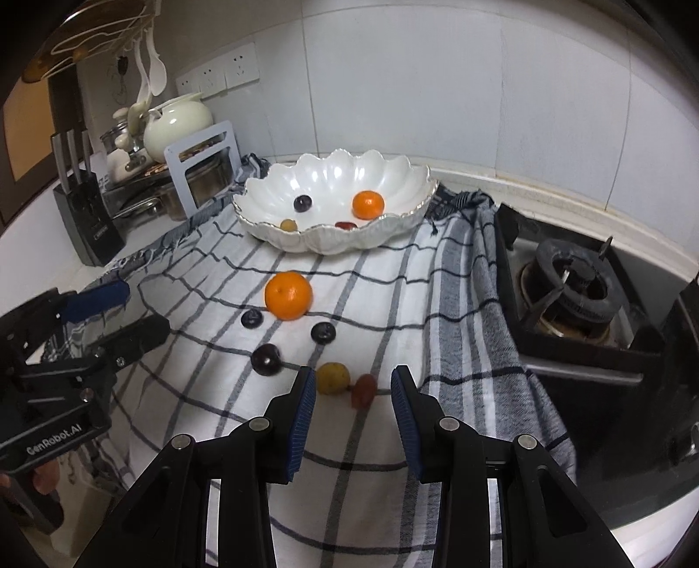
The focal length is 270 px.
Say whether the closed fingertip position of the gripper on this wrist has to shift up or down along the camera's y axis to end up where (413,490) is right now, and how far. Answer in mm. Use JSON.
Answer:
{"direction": "down", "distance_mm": 83}

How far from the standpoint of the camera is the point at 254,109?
424 millimetres

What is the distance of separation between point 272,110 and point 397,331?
48.6 centimetres

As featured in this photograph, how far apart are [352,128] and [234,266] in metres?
0.320

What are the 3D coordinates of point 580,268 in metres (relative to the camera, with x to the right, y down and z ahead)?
(0.238, -0.033, 0.207)

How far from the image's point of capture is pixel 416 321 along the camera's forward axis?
9.66 inches

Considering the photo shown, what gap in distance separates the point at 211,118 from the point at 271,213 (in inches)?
11.69

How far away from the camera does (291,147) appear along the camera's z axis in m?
0.477

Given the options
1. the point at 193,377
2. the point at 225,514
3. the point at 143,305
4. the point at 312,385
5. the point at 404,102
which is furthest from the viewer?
the point at 404,102

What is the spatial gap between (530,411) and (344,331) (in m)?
0.170

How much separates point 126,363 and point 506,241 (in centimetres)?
37.1

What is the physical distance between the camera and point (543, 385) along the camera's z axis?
6.89 inches

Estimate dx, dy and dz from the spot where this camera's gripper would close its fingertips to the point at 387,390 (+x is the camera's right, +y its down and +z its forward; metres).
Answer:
(0.025, 0.034, 0.072)

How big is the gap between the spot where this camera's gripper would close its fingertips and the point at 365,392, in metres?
0.069

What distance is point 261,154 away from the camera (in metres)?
0.503

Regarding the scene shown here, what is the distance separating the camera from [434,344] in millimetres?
210

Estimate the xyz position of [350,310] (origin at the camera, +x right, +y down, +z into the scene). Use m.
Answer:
(-0.003, 0.010, 0.261)

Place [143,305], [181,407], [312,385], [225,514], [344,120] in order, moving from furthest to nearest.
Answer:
[344,120] → [143,305] → [181,407] → [312,385] → [225,514]

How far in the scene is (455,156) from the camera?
1.300 feet

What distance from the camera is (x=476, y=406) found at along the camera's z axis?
16.9cm

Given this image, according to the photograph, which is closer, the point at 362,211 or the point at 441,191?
the point at 362,211

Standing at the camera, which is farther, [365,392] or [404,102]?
[404,102]

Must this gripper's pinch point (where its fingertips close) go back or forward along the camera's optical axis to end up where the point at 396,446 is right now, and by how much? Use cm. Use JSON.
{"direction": "forward", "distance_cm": 3.9}

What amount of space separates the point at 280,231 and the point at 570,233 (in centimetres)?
35.4

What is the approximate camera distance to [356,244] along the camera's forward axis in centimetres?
28.2

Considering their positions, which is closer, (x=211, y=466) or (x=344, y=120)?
(x=211, y=466)

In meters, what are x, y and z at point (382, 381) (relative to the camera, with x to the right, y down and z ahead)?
(0.023, 0.064, 0.207)
